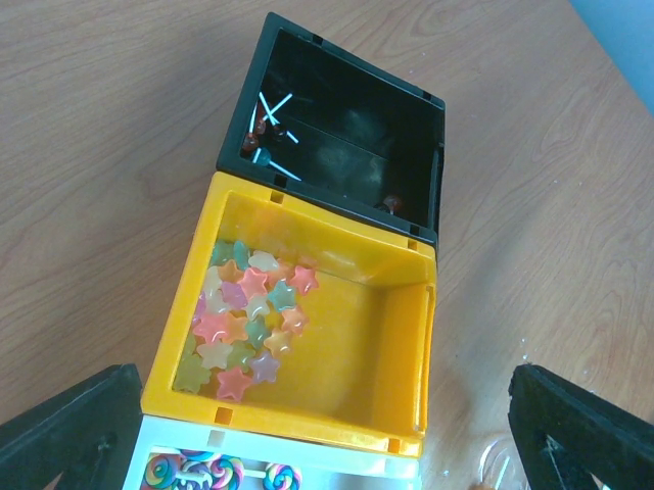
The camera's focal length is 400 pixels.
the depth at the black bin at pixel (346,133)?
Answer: Around 34cm
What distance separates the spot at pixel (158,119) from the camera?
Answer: Around 28cm
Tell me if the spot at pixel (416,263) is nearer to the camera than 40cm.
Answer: Yes
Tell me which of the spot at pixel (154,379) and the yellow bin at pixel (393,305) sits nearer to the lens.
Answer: The spot at pixel (154,379)
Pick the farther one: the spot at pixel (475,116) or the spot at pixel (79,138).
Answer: The spot at pixel (475,116)
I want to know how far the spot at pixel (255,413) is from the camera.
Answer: Around 18cm
